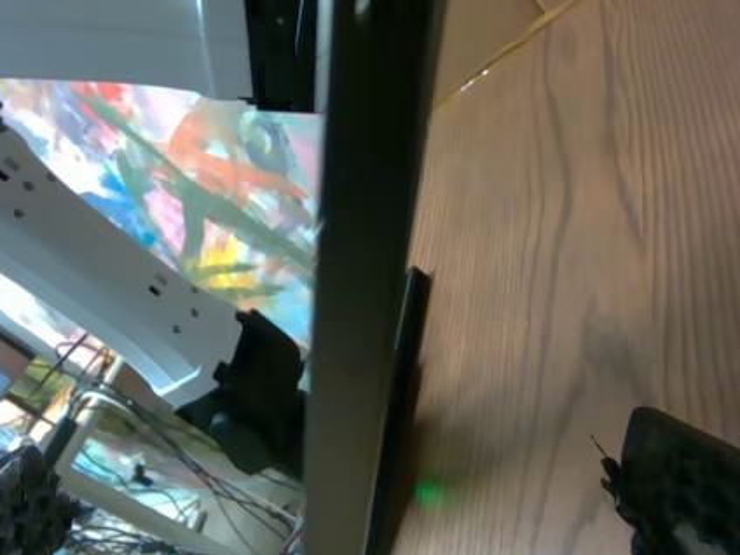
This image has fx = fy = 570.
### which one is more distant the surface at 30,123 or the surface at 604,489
The surface at 30,123.

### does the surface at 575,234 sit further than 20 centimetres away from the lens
Yes.

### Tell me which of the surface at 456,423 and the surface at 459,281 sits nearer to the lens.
The surface at 456,423.

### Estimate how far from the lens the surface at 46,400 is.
175.9 centimetres.

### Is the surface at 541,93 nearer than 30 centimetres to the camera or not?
No.

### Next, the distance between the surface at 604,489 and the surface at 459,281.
44.2 centimetres.

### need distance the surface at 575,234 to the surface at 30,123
109.1 centimetres.

